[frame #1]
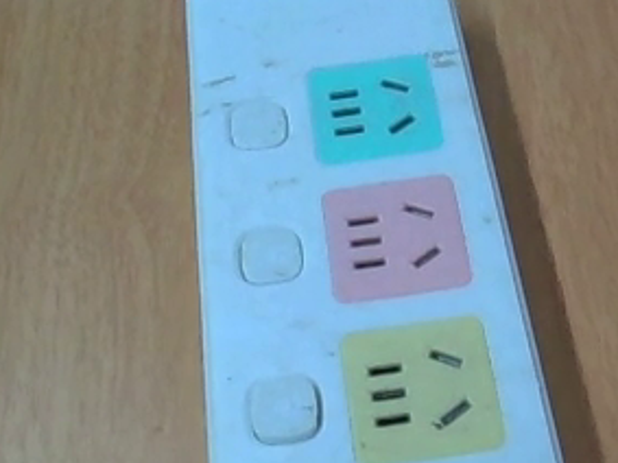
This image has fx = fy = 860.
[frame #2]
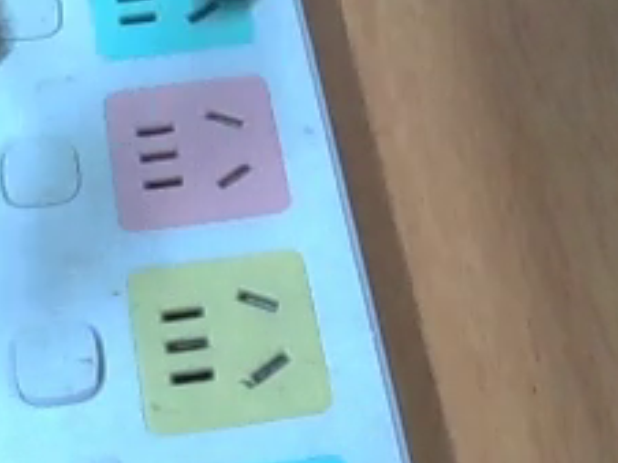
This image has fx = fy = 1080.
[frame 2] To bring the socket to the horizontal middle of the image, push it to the right.
